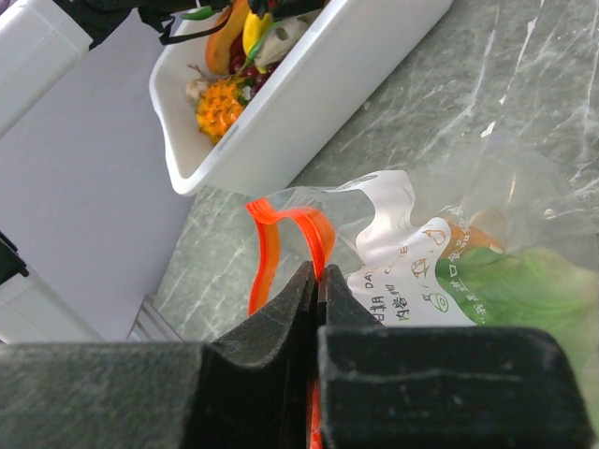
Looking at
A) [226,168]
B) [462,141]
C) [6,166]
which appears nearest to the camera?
[462,141]

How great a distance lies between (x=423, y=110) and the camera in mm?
463

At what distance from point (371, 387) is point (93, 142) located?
735 mm

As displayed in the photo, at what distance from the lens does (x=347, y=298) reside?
106mm

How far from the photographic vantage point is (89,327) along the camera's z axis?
441 millimetres

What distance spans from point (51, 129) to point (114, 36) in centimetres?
17.1

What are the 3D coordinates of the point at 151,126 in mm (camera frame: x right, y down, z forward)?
(-253, -168, 719)

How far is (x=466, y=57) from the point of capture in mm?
440

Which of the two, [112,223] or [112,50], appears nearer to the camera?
[112,50]

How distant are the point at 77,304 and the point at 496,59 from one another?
74.0 centimetres

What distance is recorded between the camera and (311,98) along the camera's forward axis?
18.49 inches

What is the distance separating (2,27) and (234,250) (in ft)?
1.290

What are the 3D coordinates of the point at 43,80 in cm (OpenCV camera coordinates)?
(-21.2, -12.0, 35.5)

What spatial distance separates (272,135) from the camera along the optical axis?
487 millimetres

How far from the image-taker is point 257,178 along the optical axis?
0.544 meters

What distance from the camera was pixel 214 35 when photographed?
650 mm

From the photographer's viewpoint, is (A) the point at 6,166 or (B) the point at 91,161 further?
(B) the point at 91,161
